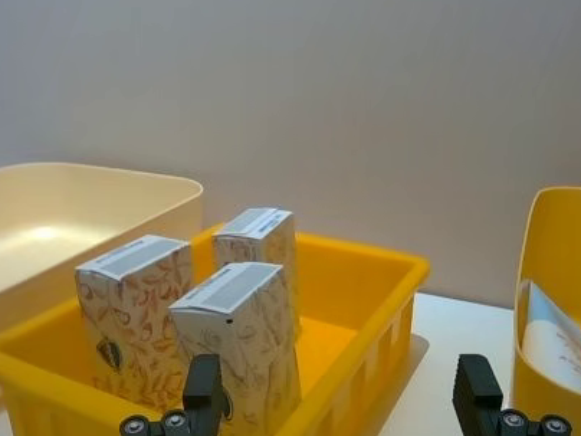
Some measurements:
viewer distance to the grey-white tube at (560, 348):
0.33 m
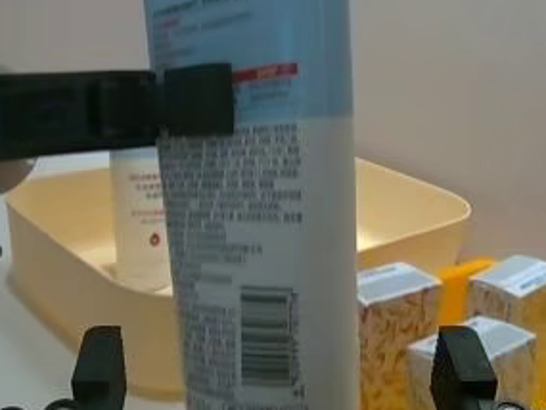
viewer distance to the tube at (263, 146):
0.19 m
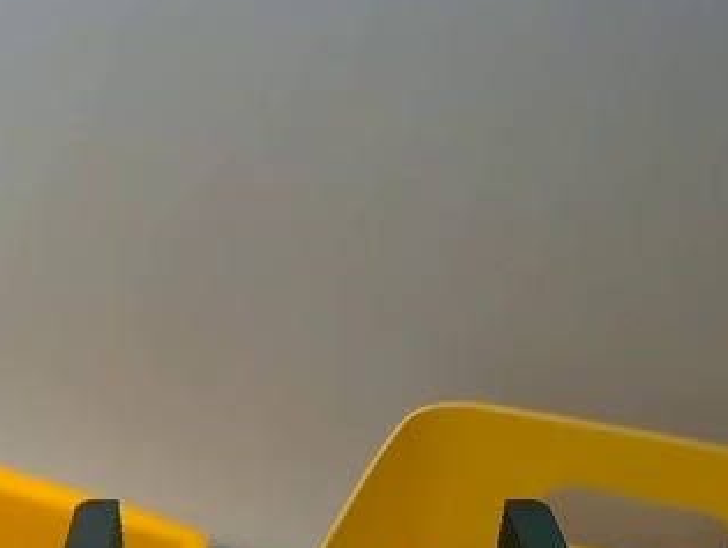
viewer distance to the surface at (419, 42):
0.39 m
